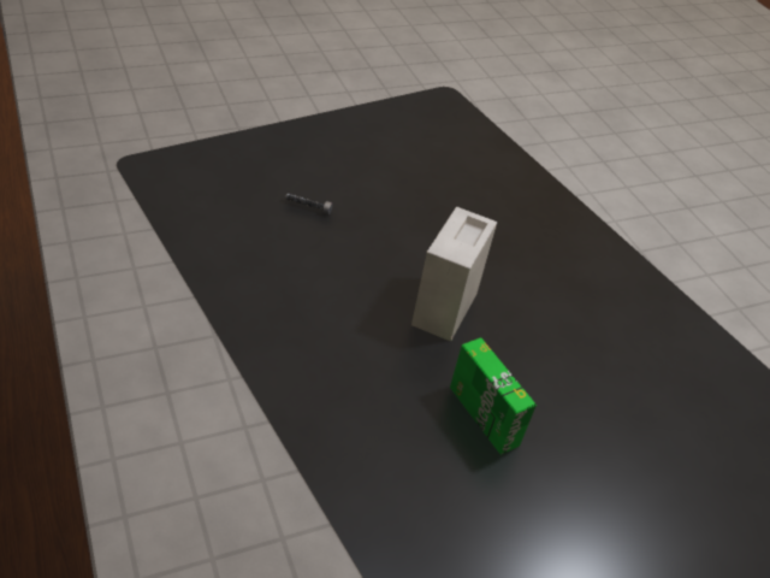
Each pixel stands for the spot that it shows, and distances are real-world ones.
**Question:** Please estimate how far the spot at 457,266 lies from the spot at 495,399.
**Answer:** approximately 99 mm

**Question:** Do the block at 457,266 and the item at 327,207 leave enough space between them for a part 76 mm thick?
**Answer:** yes

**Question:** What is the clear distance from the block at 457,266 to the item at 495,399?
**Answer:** approximately 39 mm

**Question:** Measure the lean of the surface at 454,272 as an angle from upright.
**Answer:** approximately 0 deg

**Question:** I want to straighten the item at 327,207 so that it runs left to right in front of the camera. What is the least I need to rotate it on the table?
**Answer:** approximately 17 deg

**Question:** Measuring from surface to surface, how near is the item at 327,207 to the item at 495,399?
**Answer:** approximately 205 mm

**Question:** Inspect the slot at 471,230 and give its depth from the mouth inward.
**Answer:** approximately 7 mm

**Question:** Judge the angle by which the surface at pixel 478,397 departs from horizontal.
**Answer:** approximately 90 deg

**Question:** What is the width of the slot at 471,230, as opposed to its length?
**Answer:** approximately 17 mm

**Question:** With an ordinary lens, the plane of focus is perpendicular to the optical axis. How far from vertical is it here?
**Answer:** approximately 44 deg

